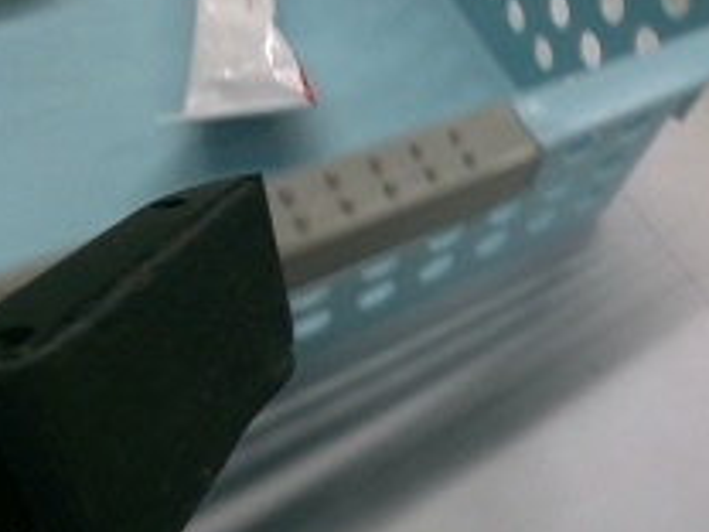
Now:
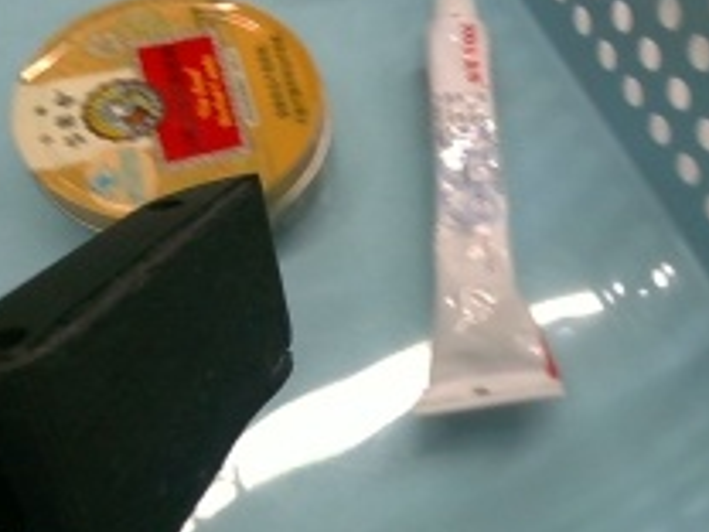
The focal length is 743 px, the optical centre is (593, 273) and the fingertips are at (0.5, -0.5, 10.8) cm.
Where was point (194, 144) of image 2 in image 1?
out of view
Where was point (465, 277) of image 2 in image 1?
[227, 21]
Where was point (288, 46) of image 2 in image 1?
out of view
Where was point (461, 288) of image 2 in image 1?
[223, 33]
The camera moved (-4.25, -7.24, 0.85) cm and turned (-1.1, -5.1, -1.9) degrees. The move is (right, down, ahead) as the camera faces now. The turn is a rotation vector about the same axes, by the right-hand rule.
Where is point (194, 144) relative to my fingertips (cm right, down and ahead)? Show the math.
Match in image 1: out of view, so can't triangulate
Depth by eye ~ 17.7 cm
Right of the camera = (x - centre x) * depth / focal length = (194 - 593) * 17.7 / 743 = -9.5 cm
Down from the camera = (y - centre y) * depth / focal length = (144 - 273) * 17.7 / 743 = -3.1 cm
Offset = (right, down, depth) - fingertips = (-9.5, -3.1, 17.7) - (0.5, -0.5, 10.8) = (-10.0, -2.6, 6.9) cm
If I closed now, would that point be between the fingertips? no
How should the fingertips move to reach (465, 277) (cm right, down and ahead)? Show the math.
Match in image 1: (227, 21)
Lens distortion: small
With the camera's turn undone = (227, 21) rotated by (1.1, 5.1, 1.9) degrees = (312, 4)
Parallax in y = 4 - 277 = -273 px
Pixels from centre = 4 - 273 = -269 px
Depth = (focal length * move down - pixels from centre * move ahead) / parallax = (743 * (-7.24) - (-269) * 0.85) / (-273) = (-5379.32 - (-228.65)) / (-273) = -5150.67 / (-273) = 18.9 cm
Right of the camera = (x - centre x) * depth / focal length = (465 - 593) * 18.9 / 743 = -3.3 cm
Down from the camera = (y - centre y) * depth / focal length = (277 - 273) * 18.9 / 743 = 0.1 cm
Offset = (right, down, depth) - fingertips = (-3.3, 0.1, 18.9) - (0.5, -0.5, 10.8) = (-3.8, 0.6, 8.1) cm
If I closed now, would that point be between the fingertips? no
